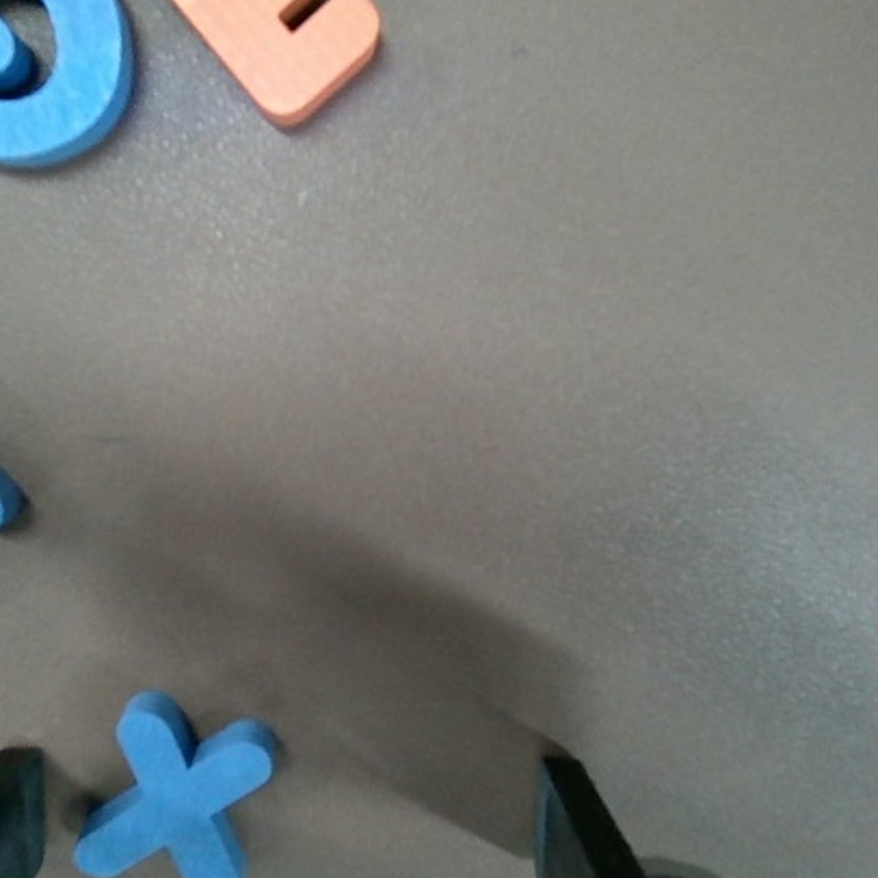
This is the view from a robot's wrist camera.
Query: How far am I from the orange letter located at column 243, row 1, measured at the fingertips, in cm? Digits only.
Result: 13.7
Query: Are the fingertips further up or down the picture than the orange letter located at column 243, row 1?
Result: down
